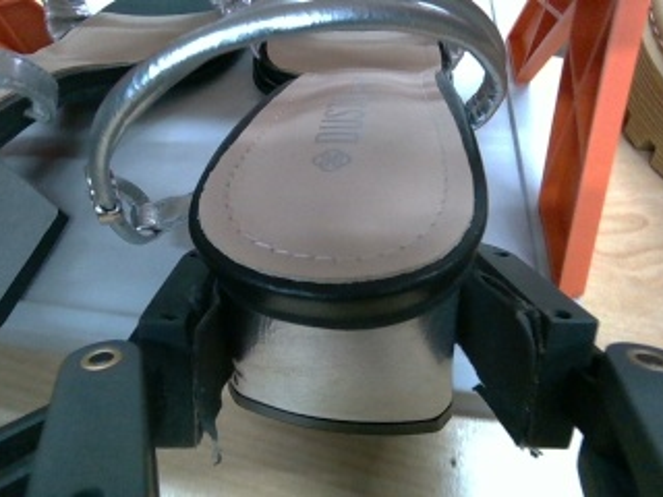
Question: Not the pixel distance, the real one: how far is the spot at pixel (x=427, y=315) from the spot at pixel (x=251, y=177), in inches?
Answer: ~1.6 in

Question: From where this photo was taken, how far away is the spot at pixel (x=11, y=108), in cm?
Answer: ~13.2 cm

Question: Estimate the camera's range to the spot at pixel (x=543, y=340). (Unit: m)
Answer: ~0.066 m

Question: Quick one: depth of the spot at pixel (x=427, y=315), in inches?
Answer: ~2.9 in

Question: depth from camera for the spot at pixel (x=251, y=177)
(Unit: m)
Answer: ~0.082 m

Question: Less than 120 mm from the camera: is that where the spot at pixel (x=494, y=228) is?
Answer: No

